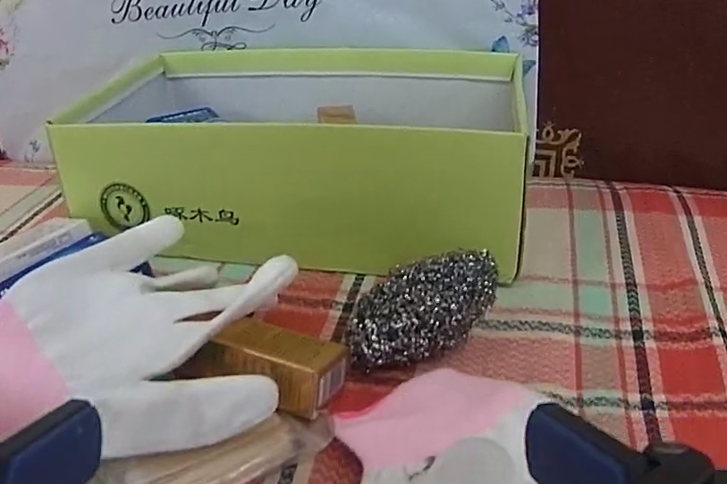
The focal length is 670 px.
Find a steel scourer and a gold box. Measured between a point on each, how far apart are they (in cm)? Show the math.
Steel scourer: at (421, 310), depth ≈ 29.4 cm
Gold box: at (283, 363), depth ≈ 27.2 cm
Offset in the image plane ≈ 6.4 cm
Depth offset = 29.4 - 27.2 = 2.2 cm
Straight-line distance = √(offset in the image plane² + depth offset²) = √(6.4² + 2.2²) = 6.8 cm
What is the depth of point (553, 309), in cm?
33.4
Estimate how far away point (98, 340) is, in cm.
26.7
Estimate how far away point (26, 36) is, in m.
0.523
